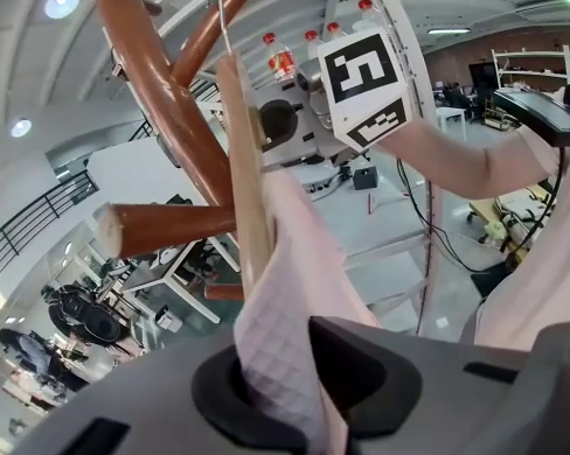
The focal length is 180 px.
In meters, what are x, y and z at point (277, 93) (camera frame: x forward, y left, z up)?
(0.171, 0.011, 0.148)

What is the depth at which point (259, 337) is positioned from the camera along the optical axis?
2.77 inches

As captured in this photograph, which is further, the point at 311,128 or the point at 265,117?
the point at 265,117

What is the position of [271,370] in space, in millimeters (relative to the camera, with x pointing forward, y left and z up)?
(64, 7, -62)

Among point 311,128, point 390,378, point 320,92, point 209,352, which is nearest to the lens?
point 390,378

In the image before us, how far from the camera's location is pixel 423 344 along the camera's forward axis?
2.07 inches

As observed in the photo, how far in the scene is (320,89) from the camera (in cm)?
13.9

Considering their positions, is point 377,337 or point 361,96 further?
point 361,96

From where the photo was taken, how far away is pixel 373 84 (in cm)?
10.4

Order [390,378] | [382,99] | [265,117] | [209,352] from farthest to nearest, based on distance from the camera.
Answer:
[265,117]
[382,99]
[209,352]
[390,378]

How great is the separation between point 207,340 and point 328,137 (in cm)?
18.4

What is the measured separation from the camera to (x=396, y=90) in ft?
0.337

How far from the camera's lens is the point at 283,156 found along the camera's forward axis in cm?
17.6

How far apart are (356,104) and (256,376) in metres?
0.181

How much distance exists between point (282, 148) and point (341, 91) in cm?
8.1

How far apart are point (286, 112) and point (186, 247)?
160.5 centimetres

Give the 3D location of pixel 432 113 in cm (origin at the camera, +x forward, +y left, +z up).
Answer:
(26.7, -30.9, 25.1)

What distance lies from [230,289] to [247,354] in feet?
0.394

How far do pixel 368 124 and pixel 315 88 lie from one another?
6.2cm

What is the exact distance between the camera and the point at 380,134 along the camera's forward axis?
14.1 centimetres

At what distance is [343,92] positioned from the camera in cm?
11.2

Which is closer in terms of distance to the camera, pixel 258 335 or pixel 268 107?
pixel 258 335

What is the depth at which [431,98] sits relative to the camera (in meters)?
0.250
